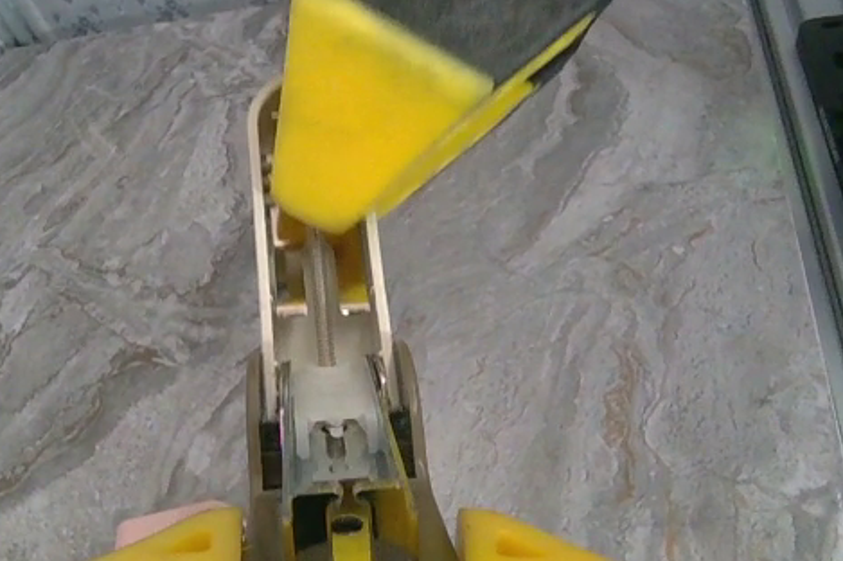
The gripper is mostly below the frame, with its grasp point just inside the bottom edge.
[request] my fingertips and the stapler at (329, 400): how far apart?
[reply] 23 millimetres
